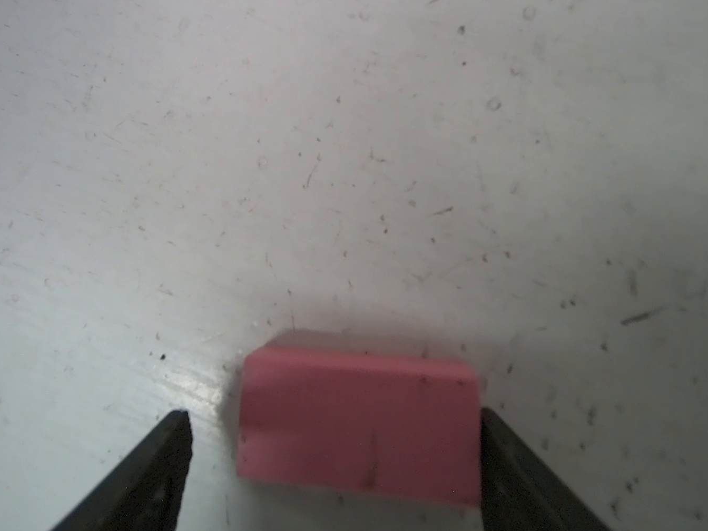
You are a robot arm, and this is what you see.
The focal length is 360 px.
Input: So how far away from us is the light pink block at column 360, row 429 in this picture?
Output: It's about 3.5 inches away.
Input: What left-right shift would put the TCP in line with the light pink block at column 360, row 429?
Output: 0.3 inches right, approximately.
